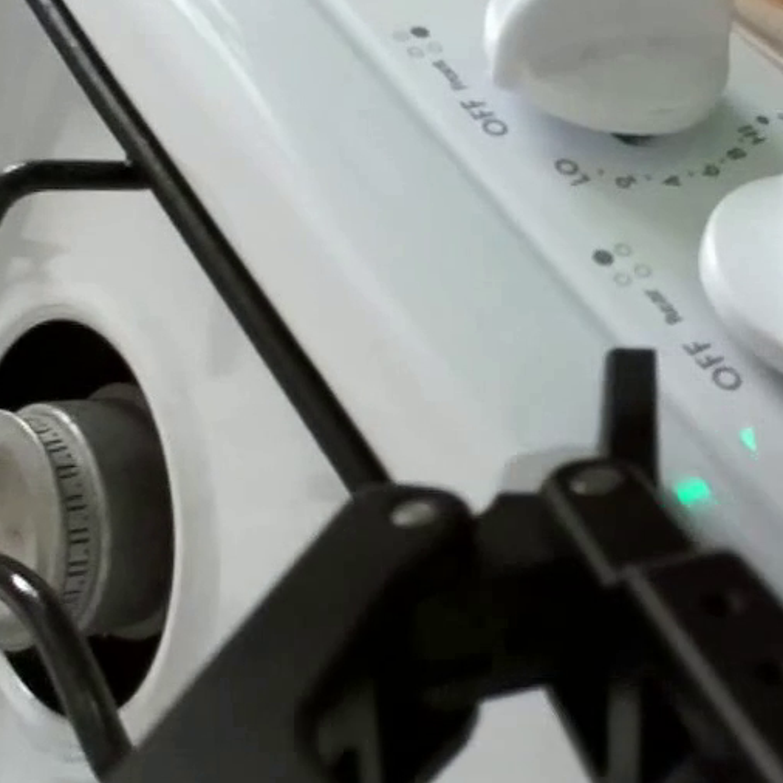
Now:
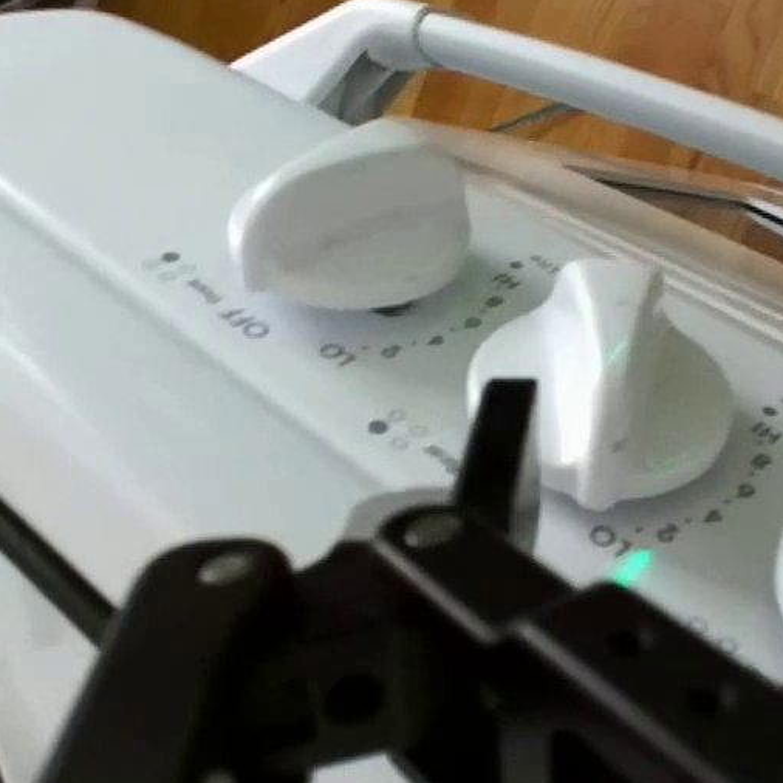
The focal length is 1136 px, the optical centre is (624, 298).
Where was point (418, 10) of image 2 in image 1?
out of view
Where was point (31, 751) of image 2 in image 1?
[200, 476]
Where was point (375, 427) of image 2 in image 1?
[600, 257]
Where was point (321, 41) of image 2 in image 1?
out of view
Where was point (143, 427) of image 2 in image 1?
[373, 200]
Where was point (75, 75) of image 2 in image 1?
out of view
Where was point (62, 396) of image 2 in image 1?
[300, 150]
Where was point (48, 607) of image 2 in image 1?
[241, 348]
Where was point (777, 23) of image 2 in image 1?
out of view
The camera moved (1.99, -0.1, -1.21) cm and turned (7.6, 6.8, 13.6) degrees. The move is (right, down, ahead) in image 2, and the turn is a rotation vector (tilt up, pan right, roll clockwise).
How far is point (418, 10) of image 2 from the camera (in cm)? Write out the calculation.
In image 1: out of view, so can't triangulate
Estimated depth ≈ 36.0 cm
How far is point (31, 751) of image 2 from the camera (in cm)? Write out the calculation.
In image 1: (200, 476)
Lens distortion: small
Corrected for the turn = (200, 476) rotated by (-7.6, -6.8, -13.6) degrees = (99, 769)
Disparity in x = 99 − 31 = 68 px
Pixels from centre = 99 − 624 = -525 px
Depth = (focal length × move right − pixels from centre × move ahead) ÷ disparity = (1136 × 1.99 − (-525) × (-1.21)) ÷ 68 = (2260.64 − 635.25) ÷ 68 = 1625.39 ÷ 68 = 23.9 cm
